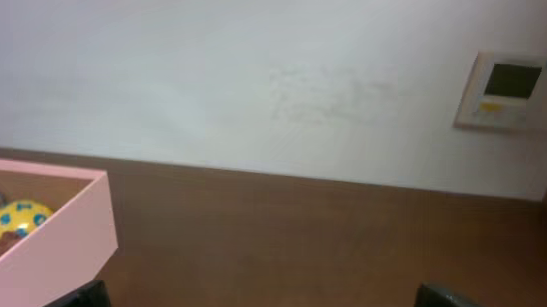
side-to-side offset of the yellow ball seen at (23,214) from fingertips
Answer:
25.2 cm to the left
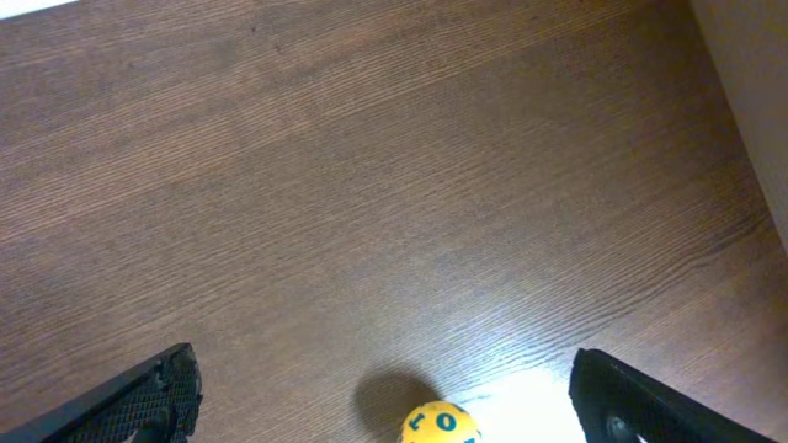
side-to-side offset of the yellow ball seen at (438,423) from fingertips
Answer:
3.4 cm to the right
